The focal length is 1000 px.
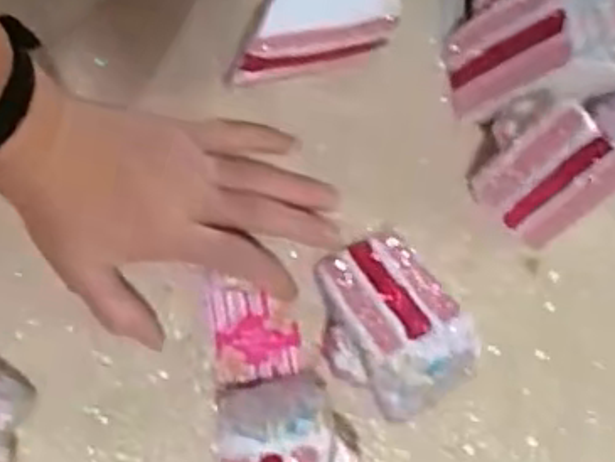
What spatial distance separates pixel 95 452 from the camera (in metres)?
0.502

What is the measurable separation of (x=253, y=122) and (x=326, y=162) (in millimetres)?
45

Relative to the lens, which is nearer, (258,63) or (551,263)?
(258,63)

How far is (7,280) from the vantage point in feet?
1.677

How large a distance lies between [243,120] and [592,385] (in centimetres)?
23.1

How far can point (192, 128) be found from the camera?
529mm

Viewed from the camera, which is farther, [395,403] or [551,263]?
[551,263]

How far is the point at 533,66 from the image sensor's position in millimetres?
488

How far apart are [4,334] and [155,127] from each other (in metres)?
0.133

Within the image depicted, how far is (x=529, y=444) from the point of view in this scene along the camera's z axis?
1.709ft

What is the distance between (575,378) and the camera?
1.746 ft

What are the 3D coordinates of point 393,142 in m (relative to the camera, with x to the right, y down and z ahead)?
(0.047, -0.048, 0.553)

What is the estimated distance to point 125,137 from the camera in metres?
0.507

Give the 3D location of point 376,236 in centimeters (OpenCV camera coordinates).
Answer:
(3.6, 0.3, 52.0)

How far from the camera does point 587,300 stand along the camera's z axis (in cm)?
53.6

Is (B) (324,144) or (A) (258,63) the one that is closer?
(A) (258,63)

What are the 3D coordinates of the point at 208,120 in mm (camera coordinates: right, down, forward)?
(-53, -59, 533)

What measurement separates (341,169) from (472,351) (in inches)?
5.16

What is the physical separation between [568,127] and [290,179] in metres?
0.145

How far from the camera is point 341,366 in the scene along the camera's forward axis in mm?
480

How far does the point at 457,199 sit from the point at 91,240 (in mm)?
194
